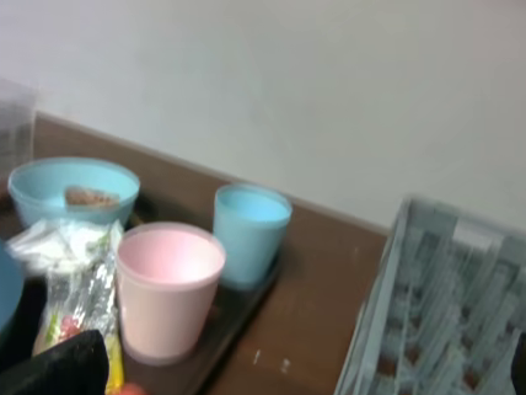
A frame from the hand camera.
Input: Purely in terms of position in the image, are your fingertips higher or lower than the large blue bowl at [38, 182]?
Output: lower
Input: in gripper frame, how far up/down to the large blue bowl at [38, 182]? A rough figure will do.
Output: down 7 centimetres
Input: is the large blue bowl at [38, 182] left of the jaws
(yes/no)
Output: yes
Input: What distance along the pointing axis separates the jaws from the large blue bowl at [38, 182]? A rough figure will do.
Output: ~33 centimetres
